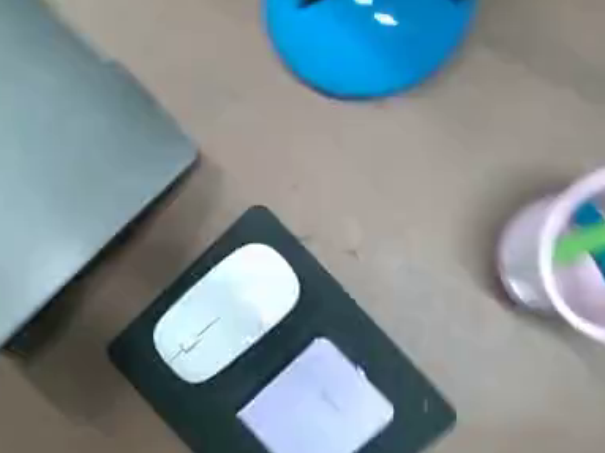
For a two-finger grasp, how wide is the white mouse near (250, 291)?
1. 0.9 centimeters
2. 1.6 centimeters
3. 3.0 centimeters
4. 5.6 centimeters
4
